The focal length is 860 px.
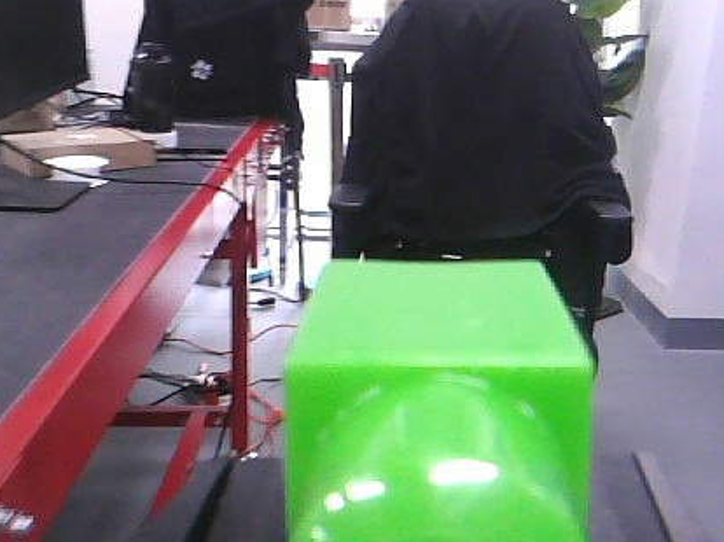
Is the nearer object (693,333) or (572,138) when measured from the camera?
(572,138)

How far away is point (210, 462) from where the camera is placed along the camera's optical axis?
0.373 feet

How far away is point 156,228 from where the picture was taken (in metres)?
1.299

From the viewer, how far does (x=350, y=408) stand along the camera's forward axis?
0.089 meters

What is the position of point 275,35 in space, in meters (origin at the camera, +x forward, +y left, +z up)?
(2.149, 0.213, 0.582)

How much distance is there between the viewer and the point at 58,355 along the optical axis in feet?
2.856

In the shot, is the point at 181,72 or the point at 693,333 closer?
the point at 181,72

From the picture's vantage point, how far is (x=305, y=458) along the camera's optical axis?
8.8cm

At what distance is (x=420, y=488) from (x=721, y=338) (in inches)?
115.68

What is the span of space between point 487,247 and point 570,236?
19.4 cm

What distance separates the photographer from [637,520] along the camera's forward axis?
0.096 meters

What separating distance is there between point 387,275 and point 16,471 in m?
0.654

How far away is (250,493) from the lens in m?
0.106

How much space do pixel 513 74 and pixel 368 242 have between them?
504mm

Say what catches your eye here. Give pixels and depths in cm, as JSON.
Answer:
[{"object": "bright green block", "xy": [438, 464], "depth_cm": 7.8}, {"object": "monitor", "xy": [0, 42], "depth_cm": 130.0}]

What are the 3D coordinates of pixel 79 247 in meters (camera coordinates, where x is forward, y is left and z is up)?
(1.194, 0.380, 0.032)

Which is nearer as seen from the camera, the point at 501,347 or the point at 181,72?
the point at 501,347

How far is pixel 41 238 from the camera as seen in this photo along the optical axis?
1.225 metres
